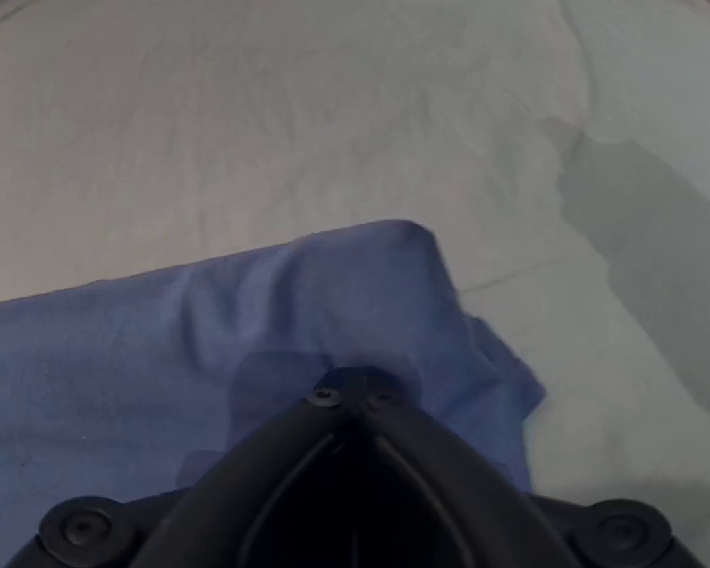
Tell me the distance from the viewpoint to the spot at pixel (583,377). 14.2cm
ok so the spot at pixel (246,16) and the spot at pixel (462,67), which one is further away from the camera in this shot The spot at pixel (246,16)
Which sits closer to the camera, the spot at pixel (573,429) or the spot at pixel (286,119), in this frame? The spot at pixel (573,429)
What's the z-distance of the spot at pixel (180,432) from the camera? 13.4cm
